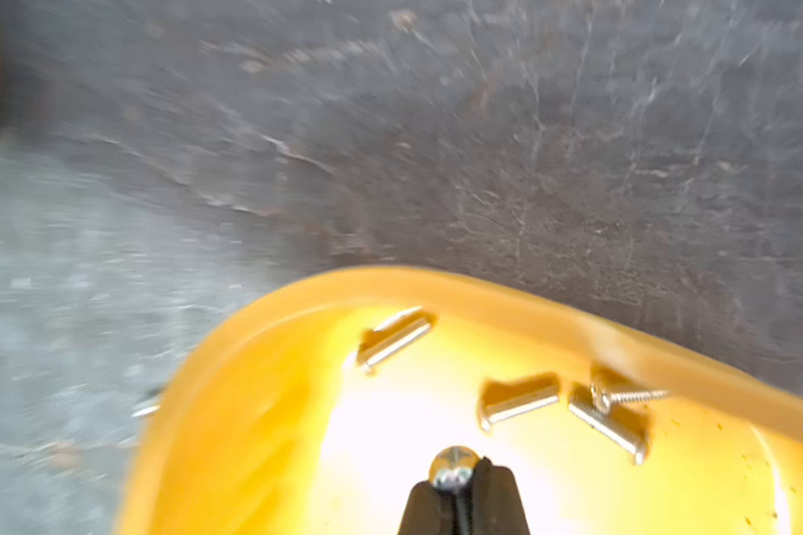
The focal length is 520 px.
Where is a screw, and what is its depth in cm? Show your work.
Pixel: (509, 400)
Edge pixels: (476, 413), (557, 376)
Span in the image = sqrt((557 - 476)^2 + (413 - 376)^2) = 89 px
Real span ≈ 2.6 cm
Depth = focal length * real span / span in the image = 520 * 2.6 / 89 = 15.2 cm
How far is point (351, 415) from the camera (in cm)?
15.8
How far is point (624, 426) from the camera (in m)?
0.147
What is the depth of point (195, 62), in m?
0.160
